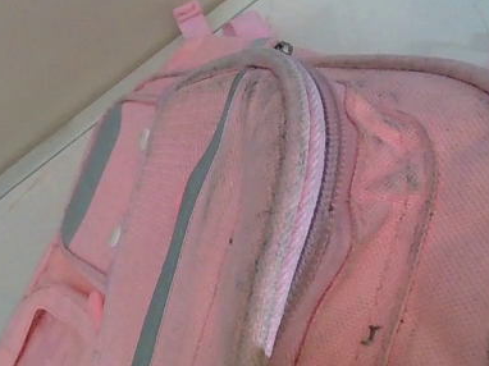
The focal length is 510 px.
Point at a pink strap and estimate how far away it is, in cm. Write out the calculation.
Pixel: (190, 17)
Endpoints: (184, 3), (198, 37)
Span in the image = sqrt((198 - 184)^2 + (37 - 3)^2) = 37 px
Physical span ≈ 3.4 cm
Depth = focal length * physical span / span in the image = 510 * 3.4 / 37 = 46.9 cm
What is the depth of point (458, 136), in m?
0.112
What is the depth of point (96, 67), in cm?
45.4
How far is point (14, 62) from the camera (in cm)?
40.7
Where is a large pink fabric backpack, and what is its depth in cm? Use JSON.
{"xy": [408, 232], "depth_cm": 11.0}
